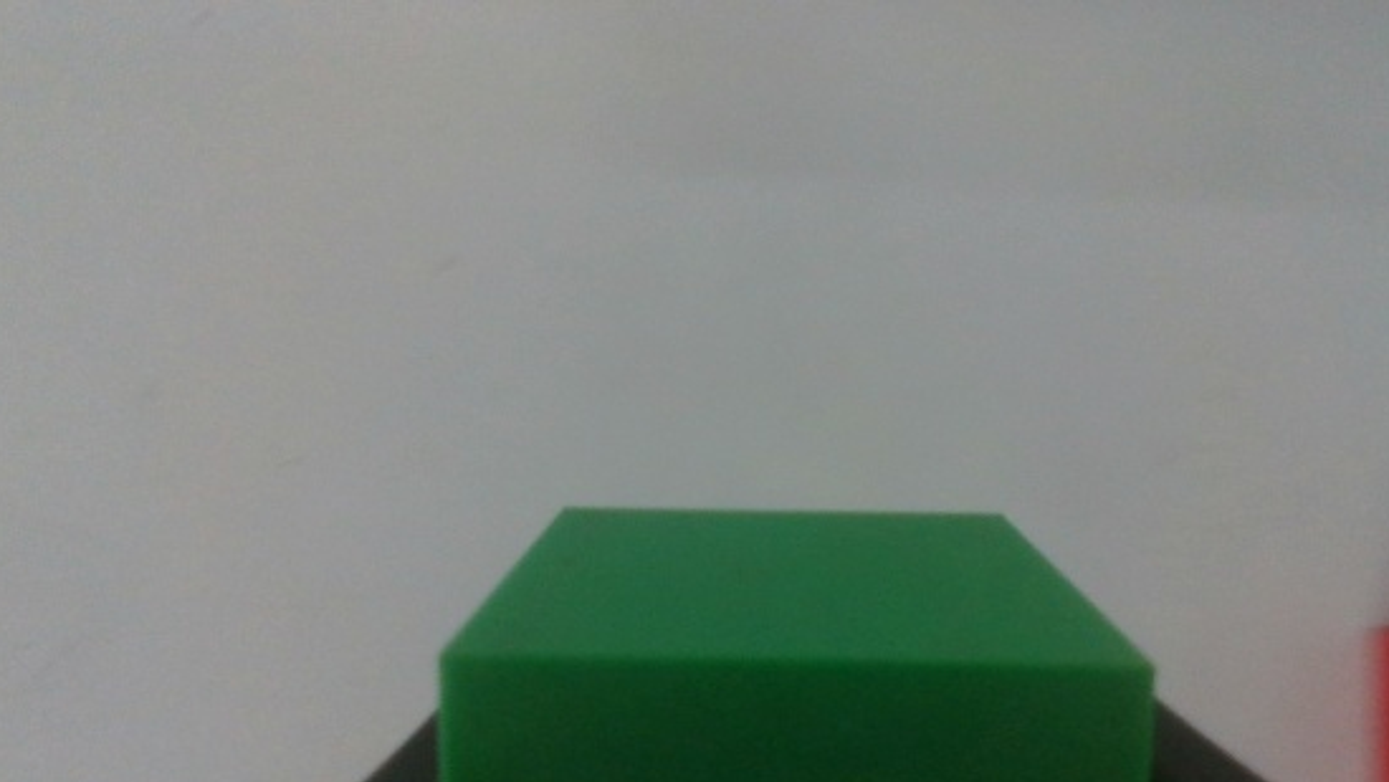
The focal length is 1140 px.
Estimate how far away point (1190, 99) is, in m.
0.271
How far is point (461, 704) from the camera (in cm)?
8.4
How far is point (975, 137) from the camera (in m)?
0.271
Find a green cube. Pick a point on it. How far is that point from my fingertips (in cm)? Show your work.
Where the fingertips would meet: pixel (804, 736), depth: about 11.9 cm
Green cube: pixel (798, 709), depth: about 8.3 cm
Ahead = object depth - fingertip depth = 8.3 - 11.9 = -3.6 cm
Right of the fingertips: about -0.2 cm
Down from the fingertips: about -1.1 cm
Total distance = sqrt(ahead^2 + right^2 + down^2) = sqrt((-3.6)^2 + (-0.2)^2 + (-1.1)^2) = 3.8 cm
